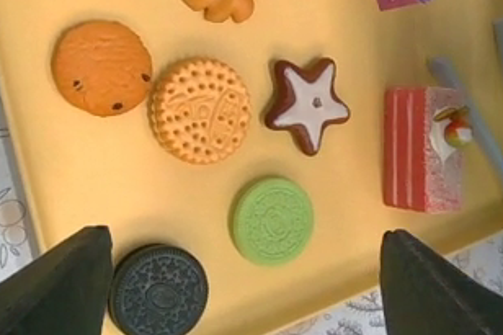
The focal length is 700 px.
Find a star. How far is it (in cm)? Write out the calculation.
Position in the image: (307, 103)
Opposite edges: (307, 64), (307, 154)
Size in pixels = 154 - 64 = 90 px
Real size: about 4.5 cm
Depth = focal length * real size / size in pixels = 700 * 4.5 / 90 = 35.0 cm
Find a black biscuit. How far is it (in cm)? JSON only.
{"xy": [157, 293], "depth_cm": 31.5}
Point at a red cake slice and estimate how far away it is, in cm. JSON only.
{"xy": [418, 147], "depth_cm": 36.6}
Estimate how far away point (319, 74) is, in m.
0.353
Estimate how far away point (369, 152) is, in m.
0.384
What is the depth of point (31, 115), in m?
0.294
